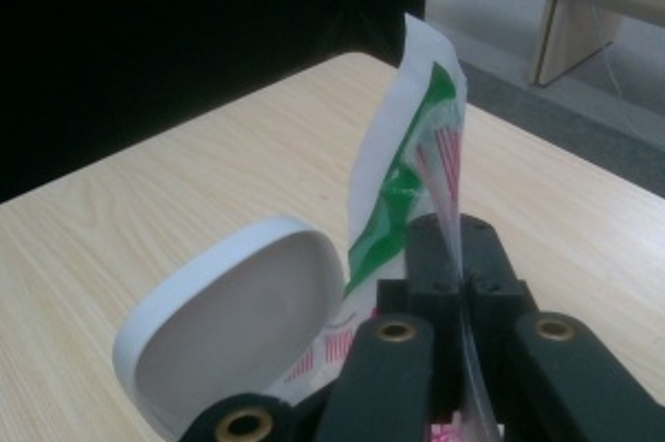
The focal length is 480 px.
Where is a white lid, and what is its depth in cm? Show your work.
Pixel: (214, 335)
Endpoints: (126, 392), (335, 253)
Apparent size = √((335 - 126)² + (392 - 253)²) = 251 px
Physical size ≈ 7.3 cm
Distance from the camera = focal length × physical size / apparent size = 480 × 7.3 / 251 = 14.0 cm
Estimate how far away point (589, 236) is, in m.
0.381
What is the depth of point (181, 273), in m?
0.128
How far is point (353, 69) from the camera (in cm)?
56.2
